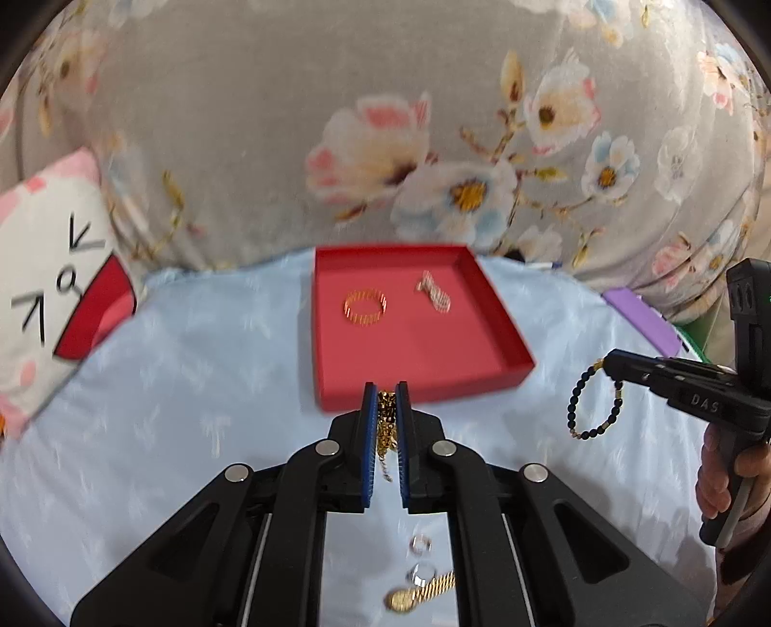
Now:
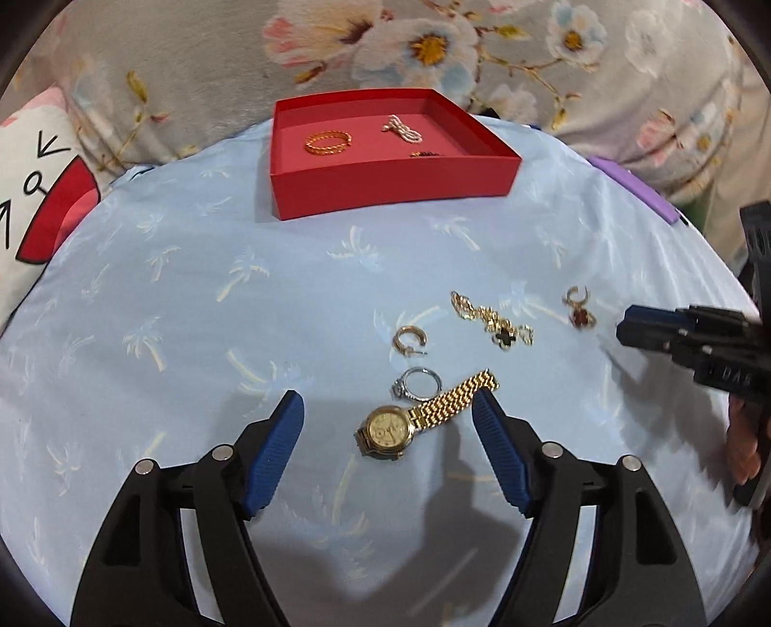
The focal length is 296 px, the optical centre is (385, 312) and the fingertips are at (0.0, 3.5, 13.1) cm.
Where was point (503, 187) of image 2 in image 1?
[516, 383]
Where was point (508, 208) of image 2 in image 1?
[516, 403]
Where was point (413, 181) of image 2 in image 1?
[437, 382]
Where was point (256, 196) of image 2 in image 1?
[299, 373]
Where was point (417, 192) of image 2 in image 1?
[441, 397]
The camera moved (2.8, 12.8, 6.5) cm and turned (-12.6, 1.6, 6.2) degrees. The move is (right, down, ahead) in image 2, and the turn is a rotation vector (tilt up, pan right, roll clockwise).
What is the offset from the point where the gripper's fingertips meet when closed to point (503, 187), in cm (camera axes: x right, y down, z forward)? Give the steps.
In image 1: (516, 383)
Lens distortion: too large to triangulate
Estimated depth ≈ 27.7 cm
Right of the camera ≈ 12.5 cm
Down from the camera ≈ -13.2 cm
Offset = (right, down, depth) − fingertips = (12.5, -13.2, 27.7) − (0.0, 3.5, 13.1) = (12.5, -16.7, 14.6) cm
Between the fingers? no
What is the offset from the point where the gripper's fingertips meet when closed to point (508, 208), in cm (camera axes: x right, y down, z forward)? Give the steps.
In image 1: (516, 403)
Lens distortion: too large to triangulate
Estimated depth ≈ 27.5 cm
Right of the camera ≈ 12.7 cm
Down from the camera ≈ -10.8 cm
Offset = (right, down, depth) − fingertips = (12.7, -10.8, 27.5) − (0.0, 3.5, 13.1) = (12.7, -14.3, 14.4) cm
Between the fingers? no
